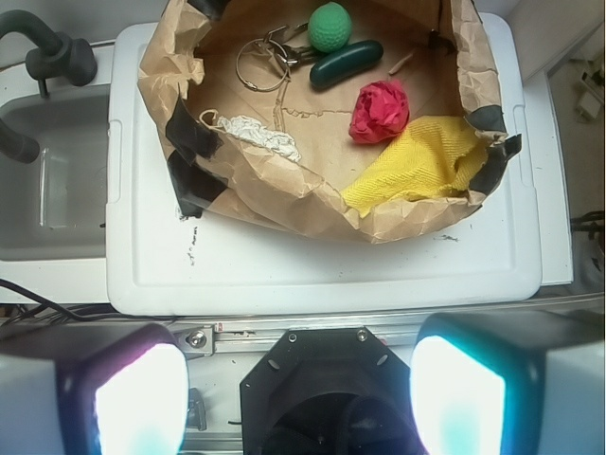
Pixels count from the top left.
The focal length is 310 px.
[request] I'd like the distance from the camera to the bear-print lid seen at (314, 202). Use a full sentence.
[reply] I can't see the bear-print lid here.
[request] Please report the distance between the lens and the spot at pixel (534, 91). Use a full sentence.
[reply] From the viewpoint of this photo, the spot at pixel (534, 91) is 11.9 inches away.
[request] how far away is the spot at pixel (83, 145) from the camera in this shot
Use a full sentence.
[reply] From where the picture was taken, the spot at pixel (83, 145) is about 12.0 inches away.
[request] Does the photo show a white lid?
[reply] Yes.
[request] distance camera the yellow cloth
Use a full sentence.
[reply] By my estimate, the yellow cloth is 10.5 inches from the camera.
